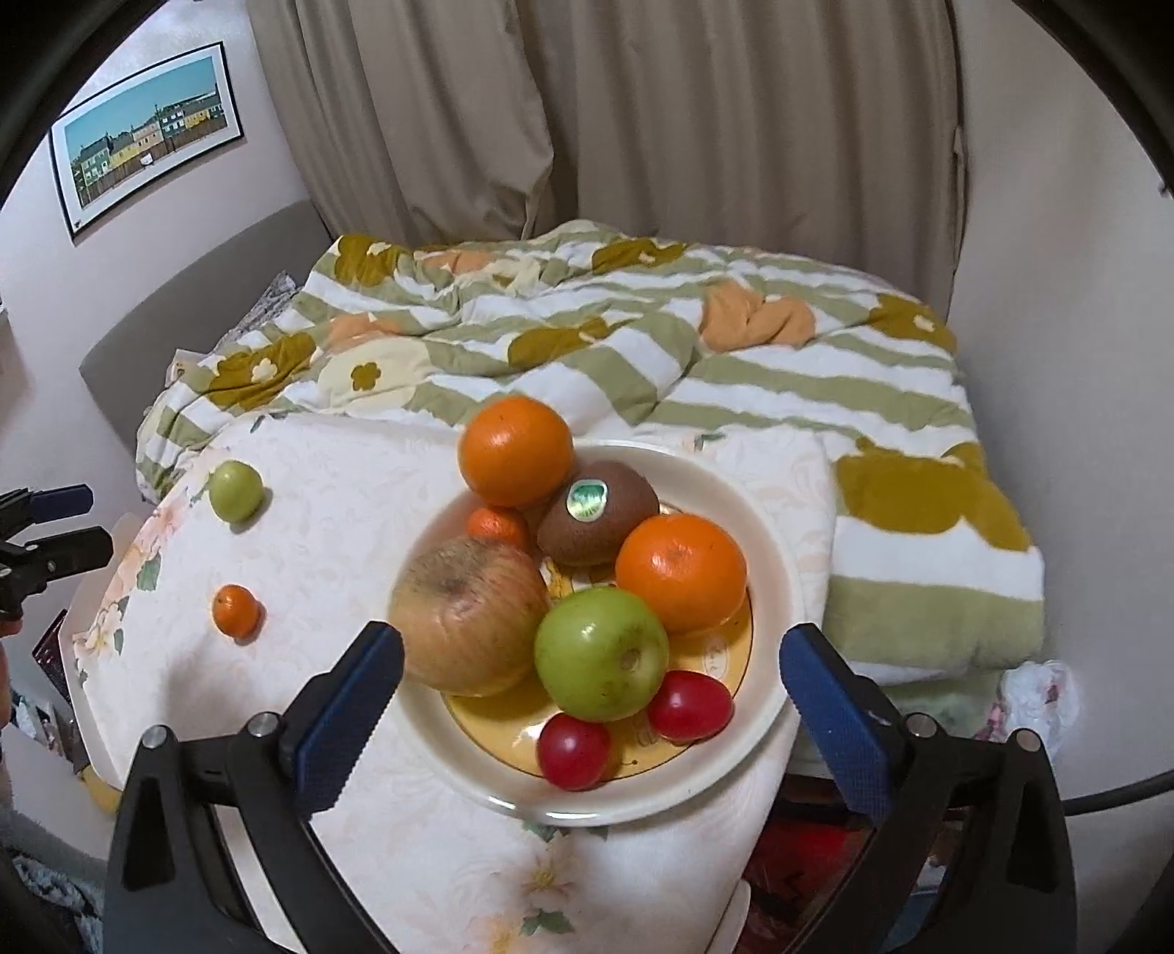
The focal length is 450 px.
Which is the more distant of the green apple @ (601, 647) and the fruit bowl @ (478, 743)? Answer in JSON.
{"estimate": "fruit bowl"}
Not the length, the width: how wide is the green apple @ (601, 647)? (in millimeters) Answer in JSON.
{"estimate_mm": 48}
